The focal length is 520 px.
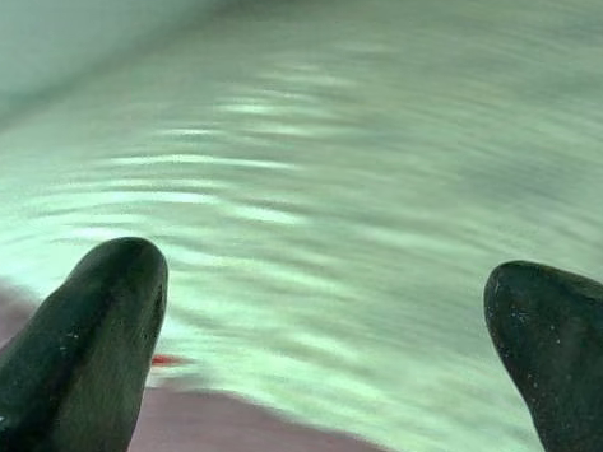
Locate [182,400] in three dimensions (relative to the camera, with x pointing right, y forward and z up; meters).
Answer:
(-0.074, 0.317, -0.108)

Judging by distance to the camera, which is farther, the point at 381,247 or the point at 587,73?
the point at 587,73

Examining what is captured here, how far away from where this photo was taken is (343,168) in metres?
0.510

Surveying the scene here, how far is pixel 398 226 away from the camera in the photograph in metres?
0.402

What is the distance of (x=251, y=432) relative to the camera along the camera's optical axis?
0.278m

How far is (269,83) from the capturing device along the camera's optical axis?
85.6cm

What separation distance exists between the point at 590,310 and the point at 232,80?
92.4 cm

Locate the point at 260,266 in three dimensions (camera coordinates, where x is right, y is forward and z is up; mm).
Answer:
(-34, 419, -33)

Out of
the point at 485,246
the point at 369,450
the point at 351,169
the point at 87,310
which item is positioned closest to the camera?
the point at 87,310

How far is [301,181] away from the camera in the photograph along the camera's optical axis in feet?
1.704

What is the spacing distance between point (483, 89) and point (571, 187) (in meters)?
0.215

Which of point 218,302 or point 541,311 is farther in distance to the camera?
point 218,302

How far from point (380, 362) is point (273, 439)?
7.3 cm

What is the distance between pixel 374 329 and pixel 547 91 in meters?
0.330

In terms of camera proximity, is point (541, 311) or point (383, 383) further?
point (383, 383)

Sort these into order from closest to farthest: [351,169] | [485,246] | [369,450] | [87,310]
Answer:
[87,310] < [369,450] < [485,246] < [351,169]

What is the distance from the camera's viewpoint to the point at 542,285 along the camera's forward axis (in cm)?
8.6

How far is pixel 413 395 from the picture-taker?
0.265 meters

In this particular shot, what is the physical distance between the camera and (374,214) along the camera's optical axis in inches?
16.75

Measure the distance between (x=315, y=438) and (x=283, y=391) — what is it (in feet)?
0.133

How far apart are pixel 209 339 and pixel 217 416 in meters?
0.075

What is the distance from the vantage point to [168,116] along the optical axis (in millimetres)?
900

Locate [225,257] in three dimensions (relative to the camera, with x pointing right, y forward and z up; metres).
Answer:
(-0.067, 0.449, -0.028)
